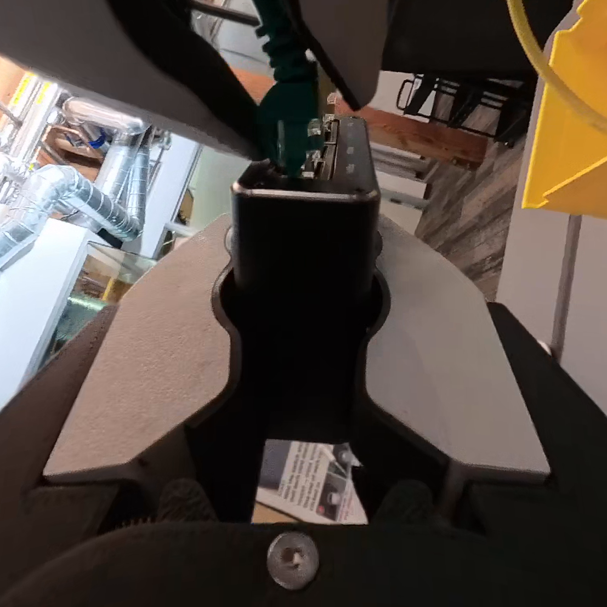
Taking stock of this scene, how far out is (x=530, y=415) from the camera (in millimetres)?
72

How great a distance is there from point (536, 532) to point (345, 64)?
7.5 centimetres

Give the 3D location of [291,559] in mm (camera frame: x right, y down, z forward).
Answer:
(-1, 29, 56)

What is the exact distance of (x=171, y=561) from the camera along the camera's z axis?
2.12 inches

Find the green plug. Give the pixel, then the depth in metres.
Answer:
[285, 125], 0.081 metres

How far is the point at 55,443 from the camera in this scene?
70 mm

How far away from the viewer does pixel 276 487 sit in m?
0.504

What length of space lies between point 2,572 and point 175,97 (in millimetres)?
69

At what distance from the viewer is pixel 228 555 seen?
0.054m

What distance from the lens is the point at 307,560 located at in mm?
55

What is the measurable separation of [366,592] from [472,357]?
0.044 meters

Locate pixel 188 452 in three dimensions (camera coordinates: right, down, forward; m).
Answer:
(-0.017, 0.022, 0.070)

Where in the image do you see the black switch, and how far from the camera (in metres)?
(302,256), 0.084 metres

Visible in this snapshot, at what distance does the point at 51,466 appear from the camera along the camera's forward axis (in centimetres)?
6.7

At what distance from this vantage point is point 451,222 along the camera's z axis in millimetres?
3400
